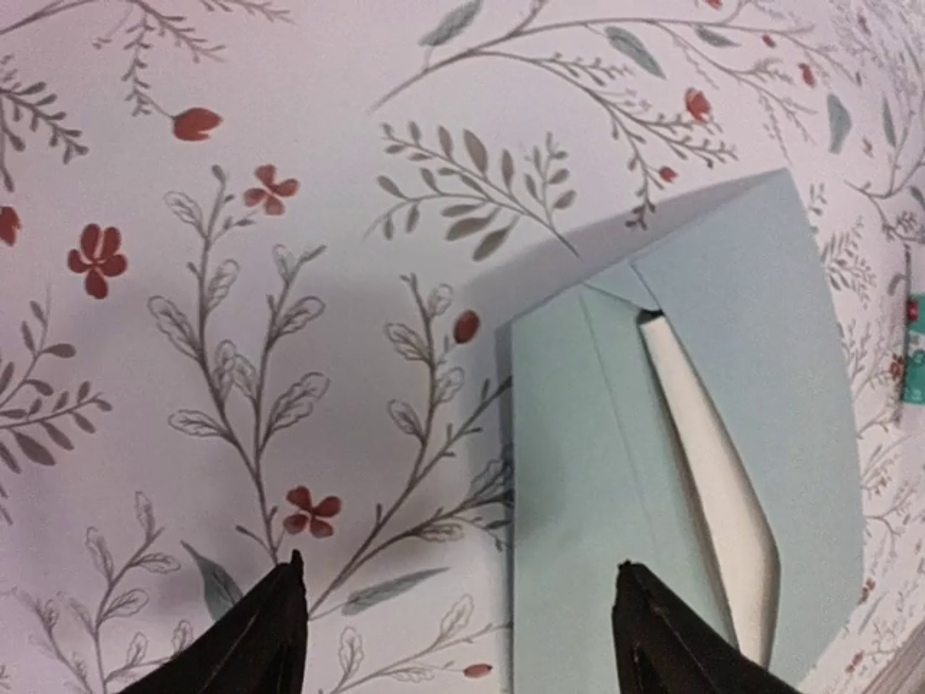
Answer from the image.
Operator: How far above or below the gripper's pointing line is the envelope located at (733, 278) in the wrist camera image? A rough figure will do. Reply in plain English.
Robot: The end-effector-frame vertical offset from the gripper line to the envelope located at (733, 278) comes out to 5 cm up.
Operator: Suppose you drive the end effector forward by 4.6 cm. Would you still come up short of the envelope located at (733, 278)? (yes/no)
Robot: yes
Operator: In order to align with the envelope located at (733, 278), should the arm translate left or right? Reply in plain English.
Robot: Measured against the claw, the envelope located at (733, 278) lies right.
